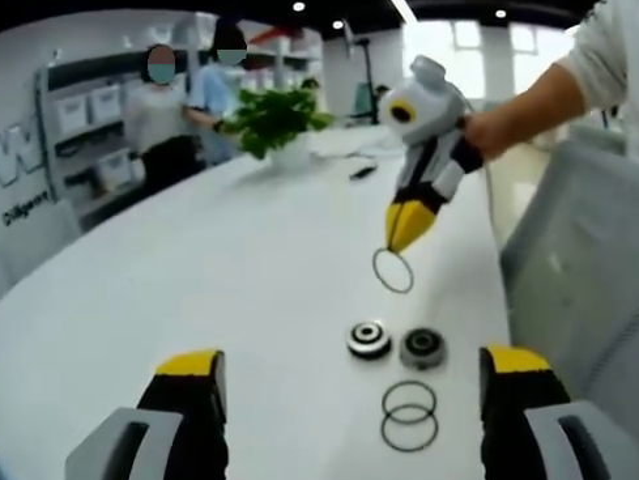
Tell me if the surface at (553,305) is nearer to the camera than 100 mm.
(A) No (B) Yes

(A) No

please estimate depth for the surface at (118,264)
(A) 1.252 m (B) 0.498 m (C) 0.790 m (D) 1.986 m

(B) 0.498 m

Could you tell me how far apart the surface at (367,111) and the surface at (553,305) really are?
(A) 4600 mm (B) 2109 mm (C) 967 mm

(B) 2109 mm

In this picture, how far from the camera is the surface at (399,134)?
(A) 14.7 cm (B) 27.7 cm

(B) 27.7 cm

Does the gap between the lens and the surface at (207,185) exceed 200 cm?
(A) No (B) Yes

(A) No

